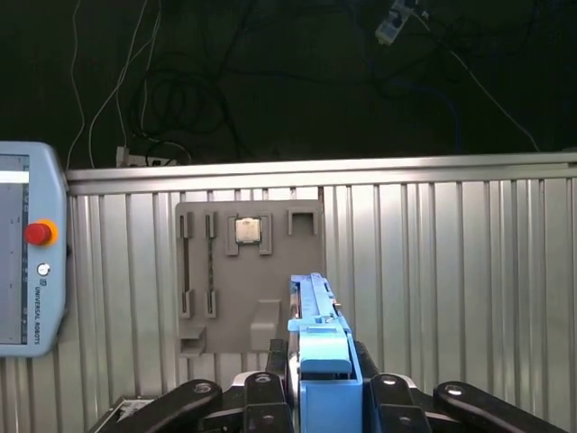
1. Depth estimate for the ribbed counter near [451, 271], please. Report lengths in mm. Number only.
513
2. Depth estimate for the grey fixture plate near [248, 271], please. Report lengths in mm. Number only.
507
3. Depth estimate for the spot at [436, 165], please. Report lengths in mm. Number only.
508
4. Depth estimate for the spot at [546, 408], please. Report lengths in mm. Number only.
515
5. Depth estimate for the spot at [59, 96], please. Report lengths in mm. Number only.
1346
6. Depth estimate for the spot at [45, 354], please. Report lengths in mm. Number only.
491
